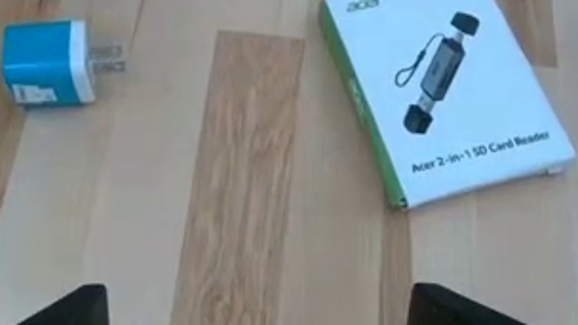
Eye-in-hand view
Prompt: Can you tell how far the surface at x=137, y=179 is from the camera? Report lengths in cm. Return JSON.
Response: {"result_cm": 29.1}

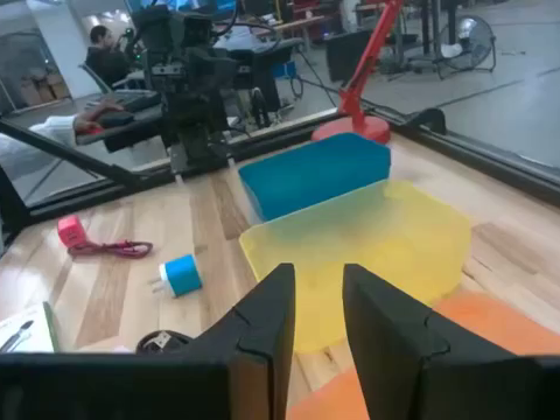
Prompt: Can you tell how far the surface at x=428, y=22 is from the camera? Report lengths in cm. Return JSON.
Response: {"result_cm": 407.0}

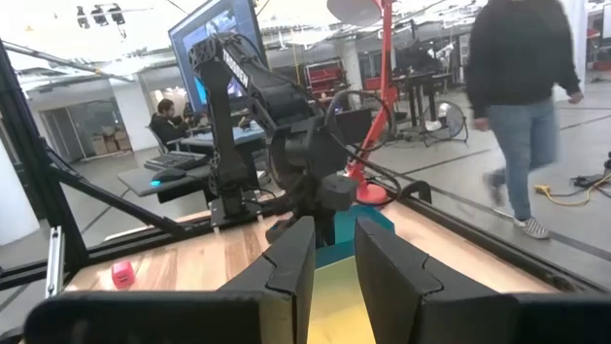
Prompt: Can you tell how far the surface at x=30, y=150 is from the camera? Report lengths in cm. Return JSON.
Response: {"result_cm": 63.1}

